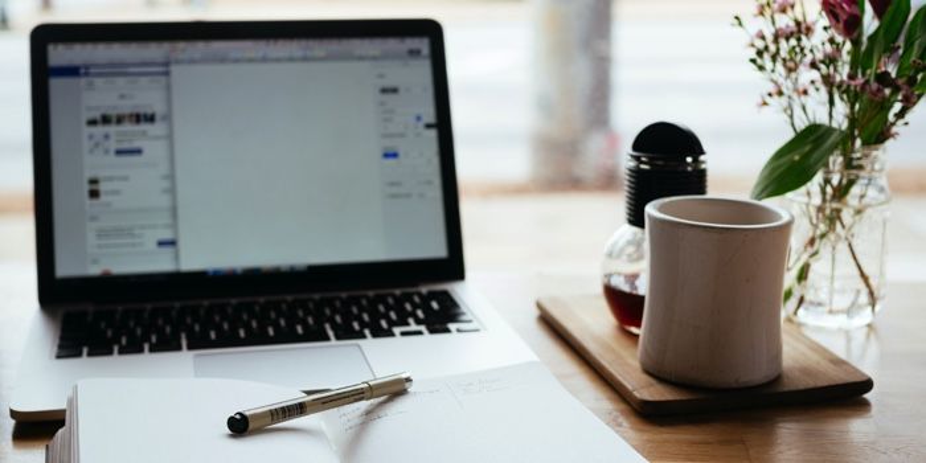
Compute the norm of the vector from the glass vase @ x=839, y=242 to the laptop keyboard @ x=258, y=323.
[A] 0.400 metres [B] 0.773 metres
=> A
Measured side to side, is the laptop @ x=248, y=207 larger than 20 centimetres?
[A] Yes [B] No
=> A
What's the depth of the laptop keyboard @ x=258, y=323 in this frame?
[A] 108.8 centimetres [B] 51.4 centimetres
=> A
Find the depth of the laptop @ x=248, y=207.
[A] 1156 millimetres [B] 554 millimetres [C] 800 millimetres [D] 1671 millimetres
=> A
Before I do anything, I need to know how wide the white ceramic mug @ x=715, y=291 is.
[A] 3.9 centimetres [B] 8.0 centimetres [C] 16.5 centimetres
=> B
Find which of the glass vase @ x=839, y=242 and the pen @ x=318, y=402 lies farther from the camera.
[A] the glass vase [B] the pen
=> A
